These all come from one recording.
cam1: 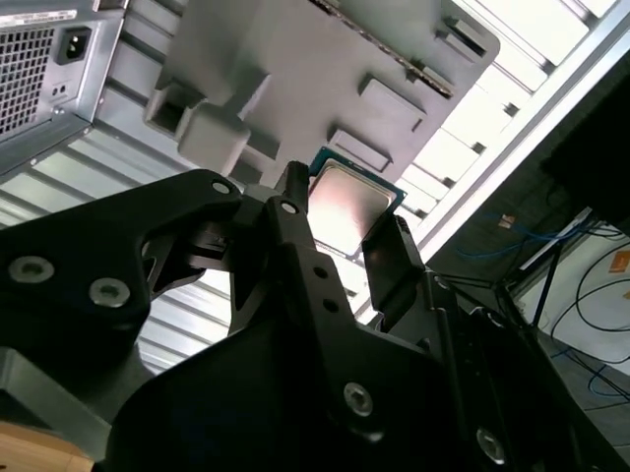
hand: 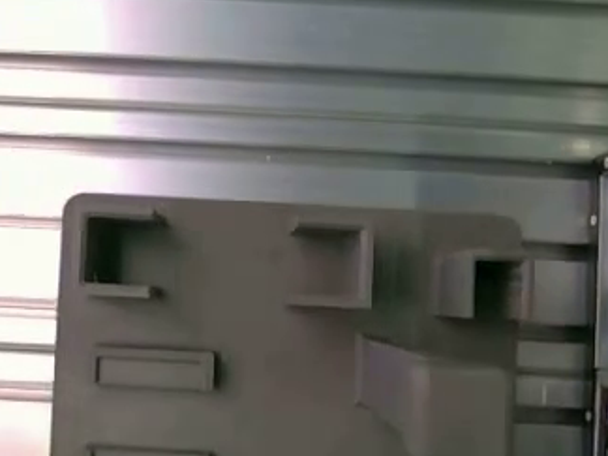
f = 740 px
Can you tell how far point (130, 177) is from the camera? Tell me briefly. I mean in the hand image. Point (130, 177) sits about 35.4 centimeters away.
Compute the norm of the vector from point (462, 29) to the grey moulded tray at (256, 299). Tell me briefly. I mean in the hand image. I get 16.7 centimeters.
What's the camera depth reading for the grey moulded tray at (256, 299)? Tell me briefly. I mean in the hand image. Somewhere near 34.8 centimeters.
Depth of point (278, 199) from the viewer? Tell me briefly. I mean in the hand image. It's 36.0 centimeters away.
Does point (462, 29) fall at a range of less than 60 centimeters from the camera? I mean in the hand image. yes
